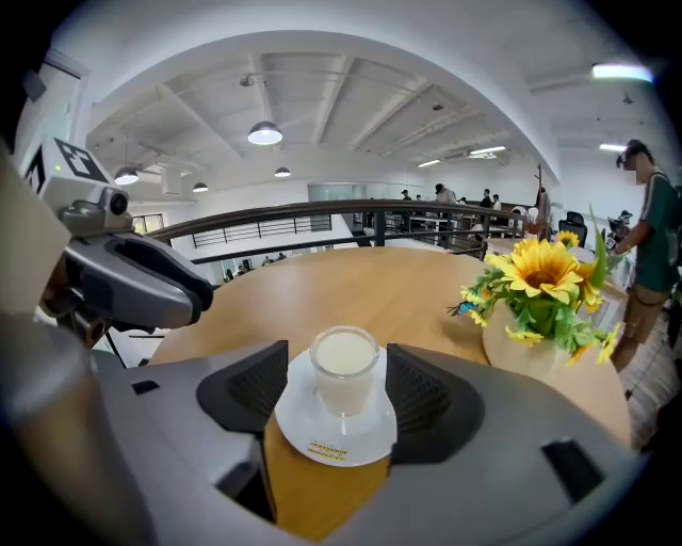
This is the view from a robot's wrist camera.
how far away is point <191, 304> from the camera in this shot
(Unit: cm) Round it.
8 centimeters
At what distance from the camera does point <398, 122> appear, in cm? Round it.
346 centimeters
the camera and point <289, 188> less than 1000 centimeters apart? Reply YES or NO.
YES
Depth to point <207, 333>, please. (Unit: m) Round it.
0.24 meters
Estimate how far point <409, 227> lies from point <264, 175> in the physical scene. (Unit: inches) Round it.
216 inches
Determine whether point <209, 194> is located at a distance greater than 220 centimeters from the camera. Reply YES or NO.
YES
